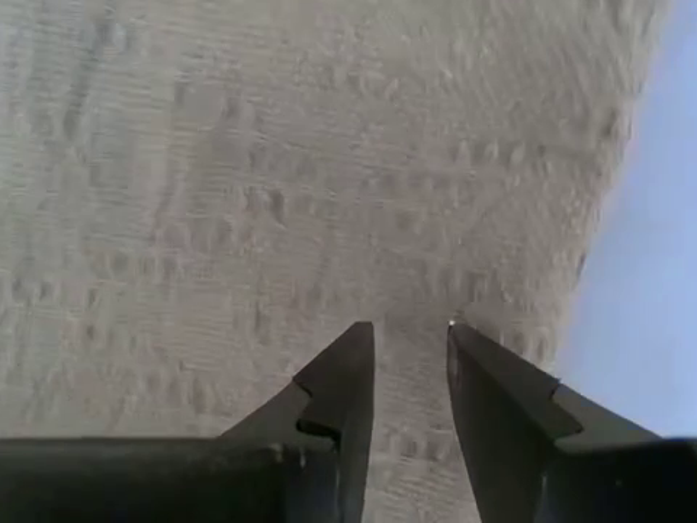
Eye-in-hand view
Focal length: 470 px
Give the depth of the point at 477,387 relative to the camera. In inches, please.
roughly 3.2 in
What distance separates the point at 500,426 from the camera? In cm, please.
roughly 7.3 cm
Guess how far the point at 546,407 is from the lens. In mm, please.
roughly 65 mm
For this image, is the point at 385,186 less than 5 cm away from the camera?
no
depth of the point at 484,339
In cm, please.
roughly 9.3 cm
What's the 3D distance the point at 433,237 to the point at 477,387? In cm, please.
roughly 4.9 cm
